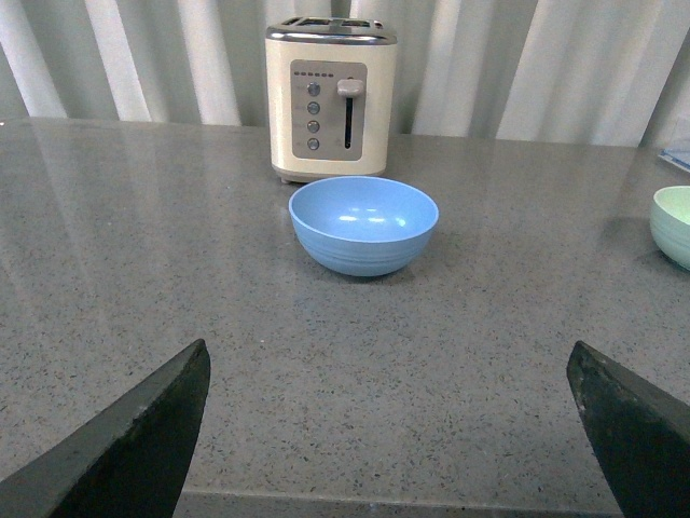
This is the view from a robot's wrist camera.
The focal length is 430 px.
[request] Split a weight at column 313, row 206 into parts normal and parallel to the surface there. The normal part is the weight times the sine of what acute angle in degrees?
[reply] 21
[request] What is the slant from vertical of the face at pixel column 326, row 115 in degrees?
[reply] 3
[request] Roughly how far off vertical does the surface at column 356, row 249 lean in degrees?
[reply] 13
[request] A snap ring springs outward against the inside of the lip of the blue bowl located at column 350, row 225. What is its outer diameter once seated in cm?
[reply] 12.9
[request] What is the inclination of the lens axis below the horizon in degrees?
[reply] 31
